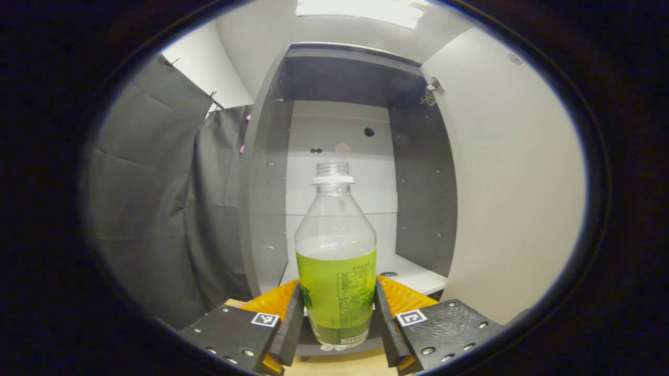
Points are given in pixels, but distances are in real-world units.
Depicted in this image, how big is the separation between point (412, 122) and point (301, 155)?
0.381 m

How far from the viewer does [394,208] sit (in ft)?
1.819

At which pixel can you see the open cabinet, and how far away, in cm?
[340, 153], 55.8 cm

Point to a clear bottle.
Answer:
(337, 261)

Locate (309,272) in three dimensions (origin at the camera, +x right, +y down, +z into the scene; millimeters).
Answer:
(-18, 67, 104)

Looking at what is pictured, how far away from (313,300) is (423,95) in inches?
21.69

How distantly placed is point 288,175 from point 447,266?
53.2cm

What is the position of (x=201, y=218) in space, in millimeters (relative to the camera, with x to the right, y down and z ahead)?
(-768, 185, 729)

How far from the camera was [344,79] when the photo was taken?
406 millimetres

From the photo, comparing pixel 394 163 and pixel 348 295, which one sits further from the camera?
pixel 394 163

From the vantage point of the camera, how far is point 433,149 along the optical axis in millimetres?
362

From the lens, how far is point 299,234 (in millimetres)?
118

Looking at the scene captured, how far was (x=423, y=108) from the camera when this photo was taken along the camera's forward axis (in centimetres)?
37.7

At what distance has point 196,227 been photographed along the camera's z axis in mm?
704

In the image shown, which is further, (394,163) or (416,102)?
(394,163)

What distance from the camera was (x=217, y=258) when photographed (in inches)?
27.47

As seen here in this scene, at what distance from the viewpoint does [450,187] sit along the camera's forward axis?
304mm

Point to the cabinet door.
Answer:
(512, 183)

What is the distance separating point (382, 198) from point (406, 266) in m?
0.270

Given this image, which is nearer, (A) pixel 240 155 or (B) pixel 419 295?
(B) pixel 419 295
